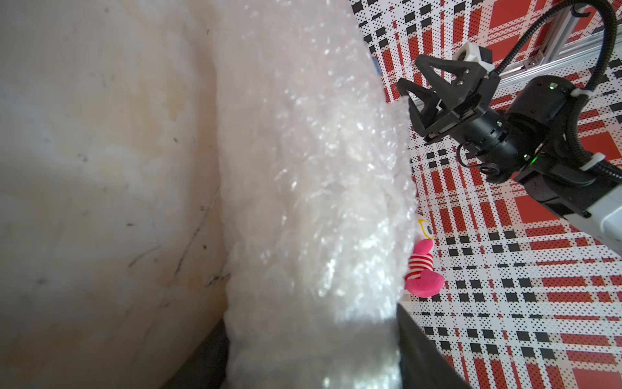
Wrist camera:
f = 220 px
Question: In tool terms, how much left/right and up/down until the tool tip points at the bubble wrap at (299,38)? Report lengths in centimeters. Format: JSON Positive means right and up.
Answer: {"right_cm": -0.5, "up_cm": 9.7}

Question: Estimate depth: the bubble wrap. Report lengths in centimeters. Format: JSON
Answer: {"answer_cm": 6.7}

